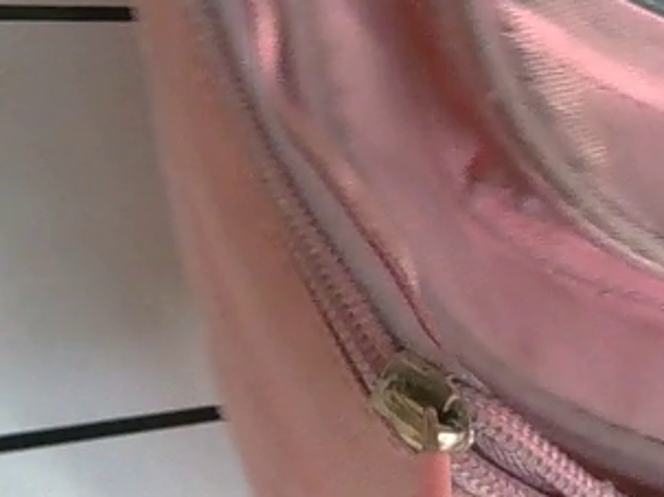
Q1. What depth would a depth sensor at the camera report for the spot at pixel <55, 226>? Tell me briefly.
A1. About 20.7 centimeters from the camera.

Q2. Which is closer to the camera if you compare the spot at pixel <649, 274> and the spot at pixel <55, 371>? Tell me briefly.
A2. The spot at pixel <649, 274>.

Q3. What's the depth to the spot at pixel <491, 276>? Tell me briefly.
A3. 14.3 centimeters.

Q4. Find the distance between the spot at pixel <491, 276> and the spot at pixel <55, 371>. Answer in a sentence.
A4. It comes to 10.9 centimeters.

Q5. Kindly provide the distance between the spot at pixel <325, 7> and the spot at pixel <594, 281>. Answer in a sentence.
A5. I get 6.7 centimeters.

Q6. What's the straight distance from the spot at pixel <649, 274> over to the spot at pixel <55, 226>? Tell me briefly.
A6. approx 13.3 centimeters

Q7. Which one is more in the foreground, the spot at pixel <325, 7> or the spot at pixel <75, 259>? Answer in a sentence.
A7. The spot at pixel <325, 7> is closest.

